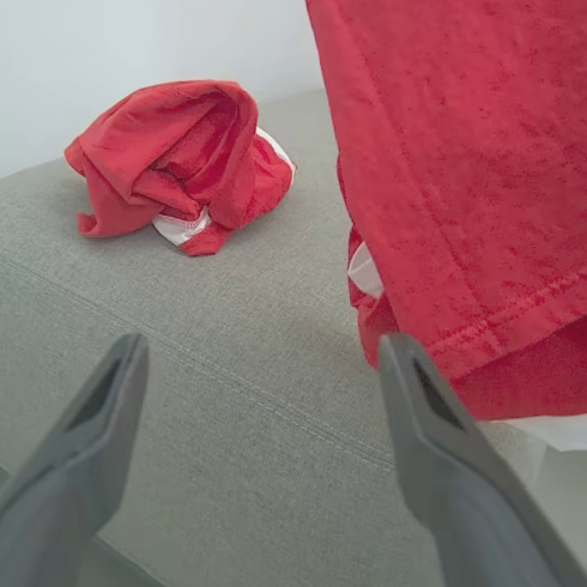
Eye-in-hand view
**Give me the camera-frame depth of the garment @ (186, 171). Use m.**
0.446 m

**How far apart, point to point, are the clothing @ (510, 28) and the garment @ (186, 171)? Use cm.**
27.1 cm

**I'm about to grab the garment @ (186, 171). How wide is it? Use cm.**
16.9 cm

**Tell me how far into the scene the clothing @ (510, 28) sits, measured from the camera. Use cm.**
22.6 cm

